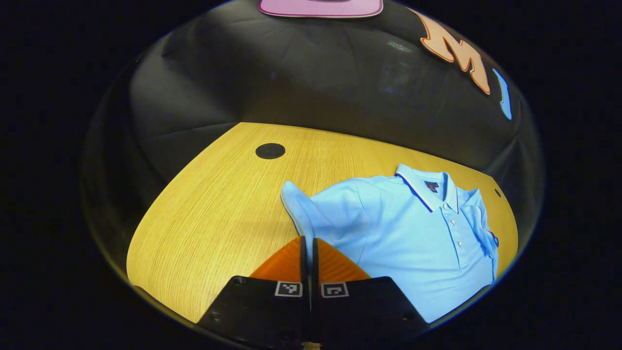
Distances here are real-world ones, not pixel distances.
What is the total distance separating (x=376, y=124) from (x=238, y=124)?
0.320 meters

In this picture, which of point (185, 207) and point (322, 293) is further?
point (185, 207)

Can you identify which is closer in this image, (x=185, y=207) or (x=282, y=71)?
(x=185, y=207)

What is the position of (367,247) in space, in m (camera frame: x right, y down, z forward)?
(0.063, 0.087, 0.150)

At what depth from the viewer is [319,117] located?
1.026 feet

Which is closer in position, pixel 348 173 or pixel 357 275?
pixel 357 275

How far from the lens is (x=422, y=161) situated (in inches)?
12.13

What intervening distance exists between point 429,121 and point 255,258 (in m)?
0.446

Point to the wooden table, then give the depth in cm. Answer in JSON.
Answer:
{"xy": [218, 204], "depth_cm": 16.6}

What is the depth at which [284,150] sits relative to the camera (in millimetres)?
263

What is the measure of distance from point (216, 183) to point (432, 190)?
1.201 feet

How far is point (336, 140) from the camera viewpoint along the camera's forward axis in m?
0.313

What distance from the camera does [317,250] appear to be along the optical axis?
0.117 m

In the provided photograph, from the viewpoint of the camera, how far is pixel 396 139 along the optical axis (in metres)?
0.327

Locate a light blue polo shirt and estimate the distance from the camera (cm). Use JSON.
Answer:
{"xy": [413, 233], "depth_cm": 16.4}

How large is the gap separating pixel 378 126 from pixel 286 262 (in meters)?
0.340

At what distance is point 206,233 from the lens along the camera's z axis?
0.439ft

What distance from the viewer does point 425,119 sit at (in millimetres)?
271

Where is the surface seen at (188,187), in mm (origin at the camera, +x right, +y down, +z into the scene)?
(-177, 15, 172)
